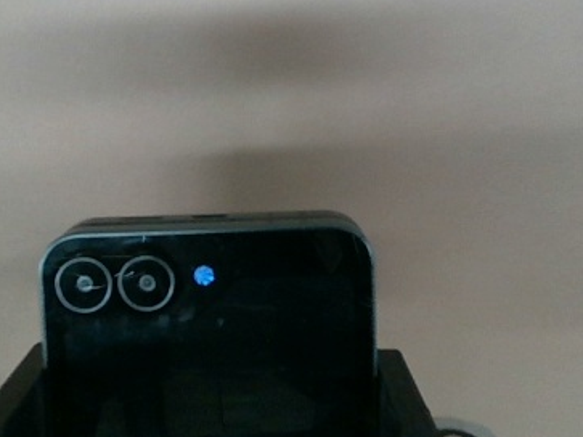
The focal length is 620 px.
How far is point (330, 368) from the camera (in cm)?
13.3
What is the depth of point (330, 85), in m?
0.234
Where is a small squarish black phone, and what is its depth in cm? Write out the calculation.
Position in the image: (211, 351)
Opposite edges: (46, 370), (375, 361)
Size in the image = sqrt((375 - 46)^2 + (370 - 361)^2) = 329 px
Real size ≈ 7.1 cm
Depth = focal length * real size / size in the image = 620 * 7.1 / 329 = 13.4 cm
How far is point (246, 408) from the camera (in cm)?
13.4
